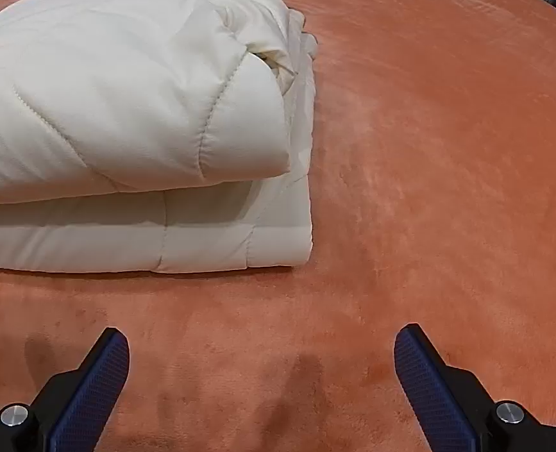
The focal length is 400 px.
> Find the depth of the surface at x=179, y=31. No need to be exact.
136 mm
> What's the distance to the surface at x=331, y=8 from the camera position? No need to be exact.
507 mm
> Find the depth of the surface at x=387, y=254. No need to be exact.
209 mm
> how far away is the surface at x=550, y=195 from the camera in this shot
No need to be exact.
254 mm
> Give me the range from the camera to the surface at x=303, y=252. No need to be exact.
183 mm
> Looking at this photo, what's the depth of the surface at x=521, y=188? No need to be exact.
256 mm
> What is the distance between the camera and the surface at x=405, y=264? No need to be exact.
206 mm
